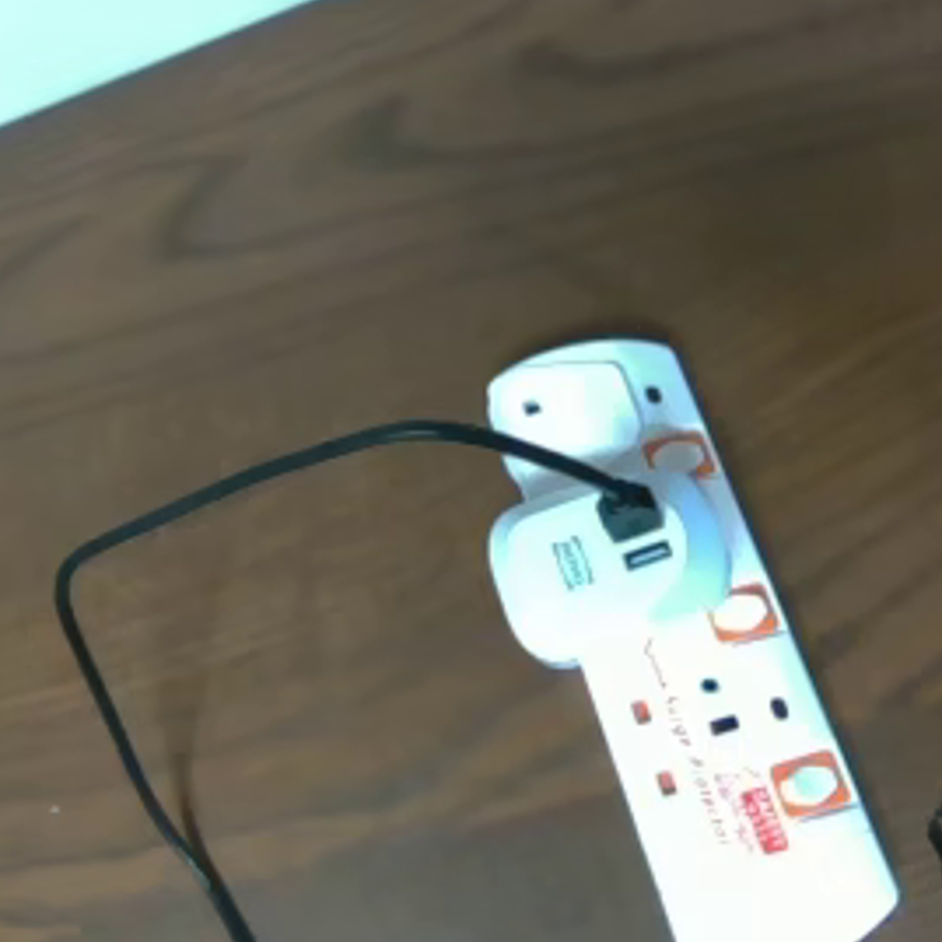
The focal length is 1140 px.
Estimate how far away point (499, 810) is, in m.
0.378
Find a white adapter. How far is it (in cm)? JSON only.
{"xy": [646, 604], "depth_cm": 32.9}
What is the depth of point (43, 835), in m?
0.415
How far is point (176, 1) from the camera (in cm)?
48.2
